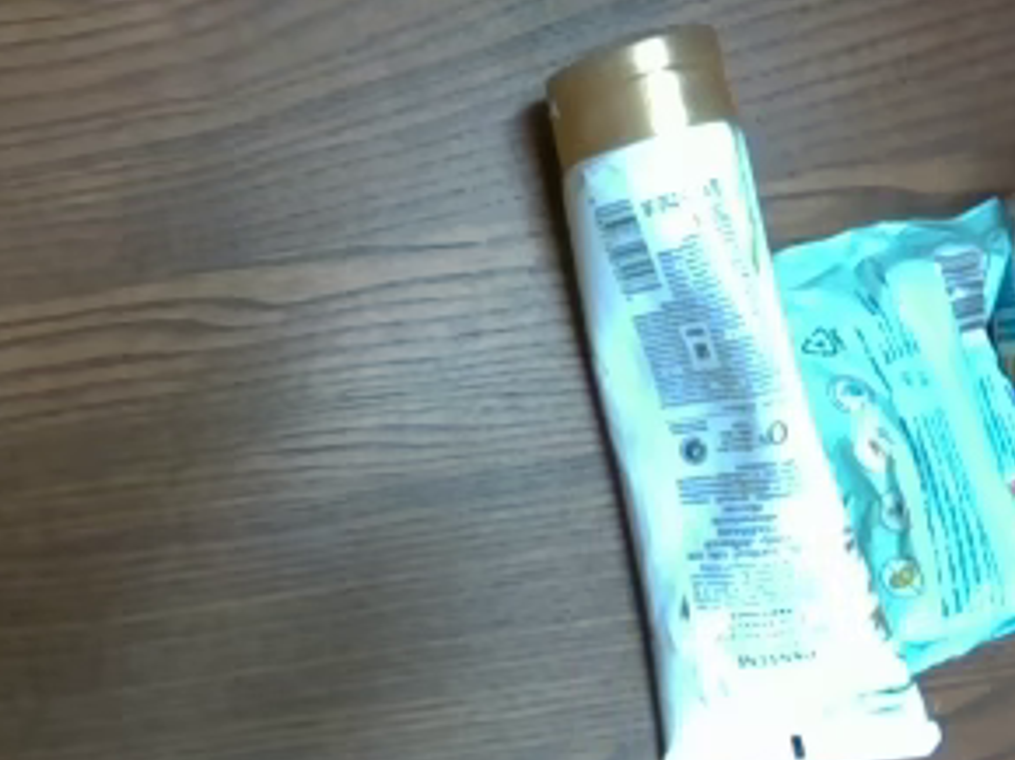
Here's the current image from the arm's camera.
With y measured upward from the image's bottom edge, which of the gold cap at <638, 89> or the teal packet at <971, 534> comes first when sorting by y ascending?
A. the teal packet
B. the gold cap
A
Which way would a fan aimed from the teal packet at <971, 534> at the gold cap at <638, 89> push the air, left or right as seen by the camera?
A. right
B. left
B
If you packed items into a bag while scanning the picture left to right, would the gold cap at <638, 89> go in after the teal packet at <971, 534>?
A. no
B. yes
A
